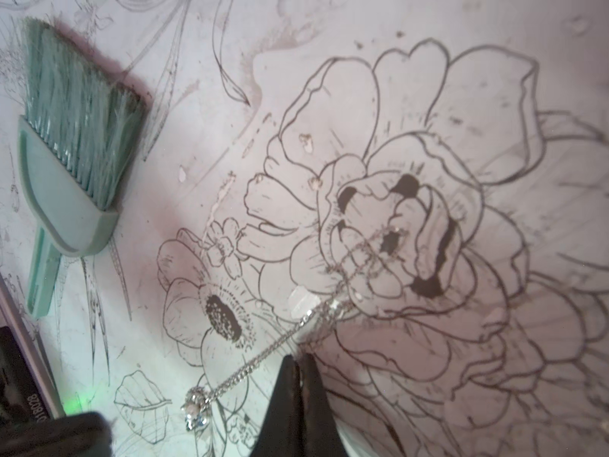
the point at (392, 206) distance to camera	8.1 cm
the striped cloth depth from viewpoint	no striped cloth in view
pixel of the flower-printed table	(491, 119)
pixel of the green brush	(69, 158)
